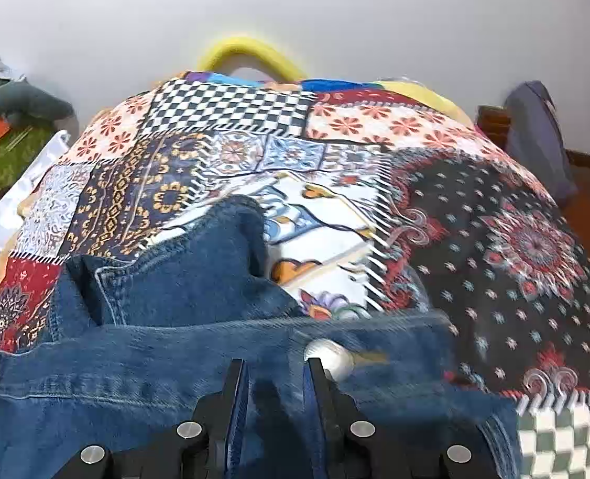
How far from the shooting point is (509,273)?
20.6 centimetres

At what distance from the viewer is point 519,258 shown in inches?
8.32

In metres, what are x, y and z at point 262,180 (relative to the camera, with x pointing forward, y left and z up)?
(0.308, 0.031, 0.057)

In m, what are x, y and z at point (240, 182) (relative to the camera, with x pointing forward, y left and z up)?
(0.319, 0.054, 0.058)

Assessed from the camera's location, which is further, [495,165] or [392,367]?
[495,165]

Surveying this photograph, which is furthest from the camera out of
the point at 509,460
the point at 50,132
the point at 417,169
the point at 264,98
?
the point at 50,132

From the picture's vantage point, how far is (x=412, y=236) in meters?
0.23

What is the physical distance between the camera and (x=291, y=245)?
220 millimetres

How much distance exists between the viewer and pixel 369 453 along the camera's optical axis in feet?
0.20

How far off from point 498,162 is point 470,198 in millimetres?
102

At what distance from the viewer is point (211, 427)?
0.233 feet

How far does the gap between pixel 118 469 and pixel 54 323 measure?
0.19 meters

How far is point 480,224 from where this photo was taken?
0.783ft

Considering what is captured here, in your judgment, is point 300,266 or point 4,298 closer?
point 300,266

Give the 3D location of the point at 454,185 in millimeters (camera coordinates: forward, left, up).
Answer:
(274, -149, 54)

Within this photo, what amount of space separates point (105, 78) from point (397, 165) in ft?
4.61

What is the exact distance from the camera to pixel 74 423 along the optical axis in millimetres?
124

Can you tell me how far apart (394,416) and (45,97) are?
5.521ft

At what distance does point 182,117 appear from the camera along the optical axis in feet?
1.33

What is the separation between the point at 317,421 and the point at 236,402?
2.5 centimetres

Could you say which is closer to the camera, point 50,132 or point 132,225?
point 132,225

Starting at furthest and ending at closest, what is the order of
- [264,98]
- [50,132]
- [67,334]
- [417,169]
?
[50,132] > [264,98] > [417,169] > [67,334]

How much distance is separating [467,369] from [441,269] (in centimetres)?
7.3
